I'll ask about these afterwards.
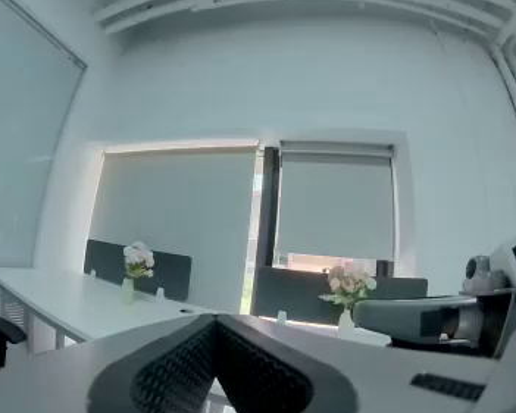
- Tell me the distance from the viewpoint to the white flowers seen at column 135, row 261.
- around 806 mm
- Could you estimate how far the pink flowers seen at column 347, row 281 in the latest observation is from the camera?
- around 783 mm
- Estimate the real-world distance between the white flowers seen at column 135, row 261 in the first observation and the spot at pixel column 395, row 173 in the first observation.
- around 1476 mm
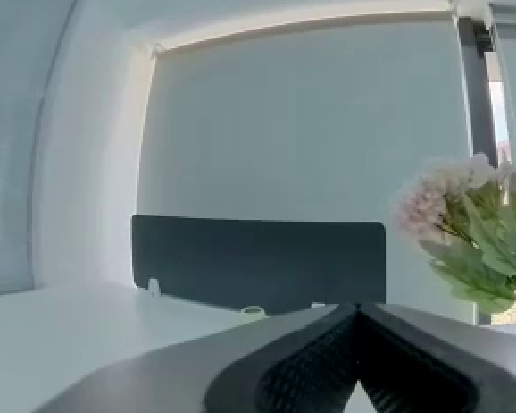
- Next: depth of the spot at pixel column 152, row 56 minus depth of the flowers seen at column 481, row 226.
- around 1018 mm
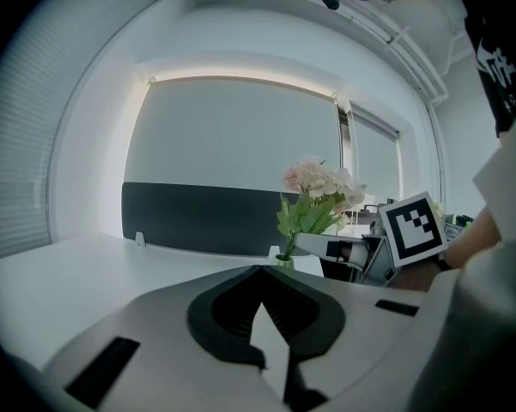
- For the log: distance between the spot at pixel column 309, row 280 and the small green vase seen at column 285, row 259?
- around 134 mm
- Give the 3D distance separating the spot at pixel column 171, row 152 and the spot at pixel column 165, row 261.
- around 508 mm
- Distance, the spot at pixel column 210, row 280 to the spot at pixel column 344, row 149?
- around 1065 mm
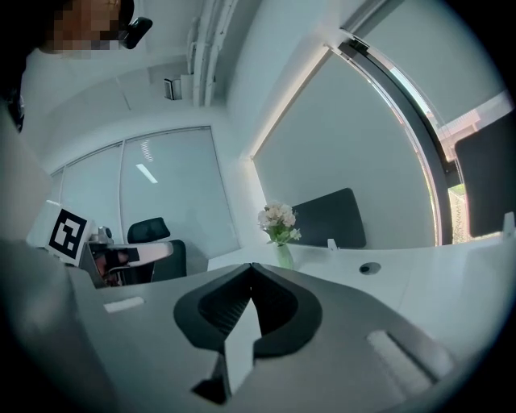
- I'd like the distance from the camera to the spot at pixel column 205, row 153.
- around 1323 mm
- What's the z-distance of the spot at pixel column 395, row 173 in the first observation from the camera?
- around 1280 mm
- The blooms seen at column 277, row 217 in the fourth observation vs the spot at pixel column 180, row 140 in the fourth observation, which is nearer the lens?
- the blooms seen at column 277, row 217 in the fourth observation
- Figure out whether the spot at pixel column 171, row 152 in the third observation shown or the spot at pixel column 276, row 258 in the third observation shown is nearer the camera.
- the spot at pixel column 276, row 258 in the third observation shown
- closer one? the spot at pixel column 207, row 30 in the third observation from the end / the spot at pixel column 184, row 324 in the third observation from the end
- the spot at pixel column 184, row 324 in the third observation from the end
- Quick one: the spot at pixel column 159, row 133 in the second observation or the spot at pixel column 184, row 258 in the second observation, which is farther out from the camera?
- the spot at pixel column 159, row 133 in the second observation
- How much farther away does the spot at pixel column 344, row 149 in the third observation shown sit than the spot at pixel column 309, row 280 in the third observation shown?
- around 702 mm
